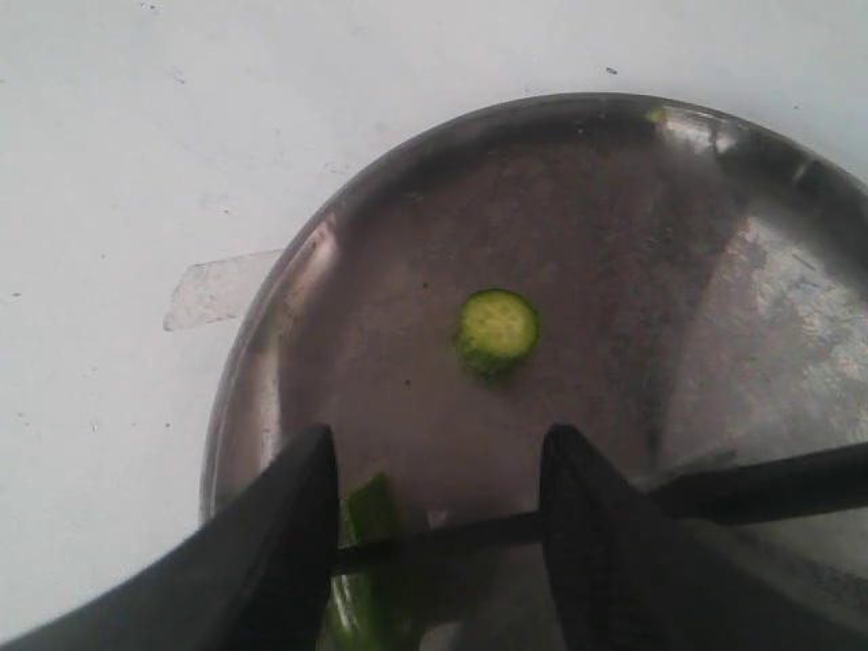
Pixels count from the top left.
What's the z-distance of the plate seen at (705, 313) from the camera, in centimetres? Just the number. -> 22.6
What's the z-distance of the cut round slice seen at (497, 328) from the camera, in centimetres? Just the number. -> 19.8
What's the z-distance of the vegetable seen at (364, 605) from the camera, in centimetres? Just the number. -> 17.6
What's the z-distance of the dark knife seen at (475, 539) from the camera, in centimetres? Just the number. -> 18.7
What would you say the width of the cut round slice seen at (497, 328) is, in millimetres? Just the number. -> 27
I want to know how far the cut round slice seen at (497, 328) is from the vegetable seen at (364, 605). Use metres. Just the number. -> 0.083
